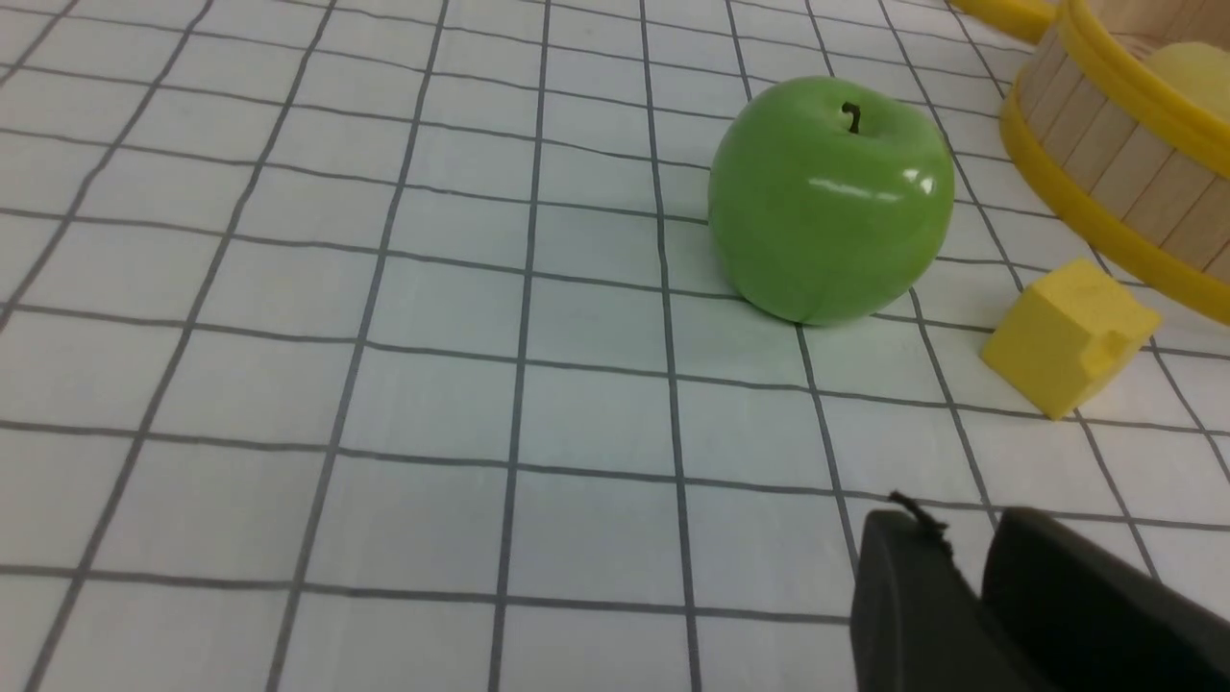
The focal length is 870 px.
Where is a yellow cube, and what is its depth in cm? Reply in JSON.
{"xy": [1073, 330], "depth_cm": 28.0}
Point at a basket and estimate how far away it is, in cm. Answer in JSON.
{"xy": [1117, 147], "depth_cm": 35.8}
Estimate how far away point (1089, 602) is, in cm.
9.3
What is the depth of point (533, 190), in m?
0.329
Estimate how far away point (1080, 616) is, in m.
0.092
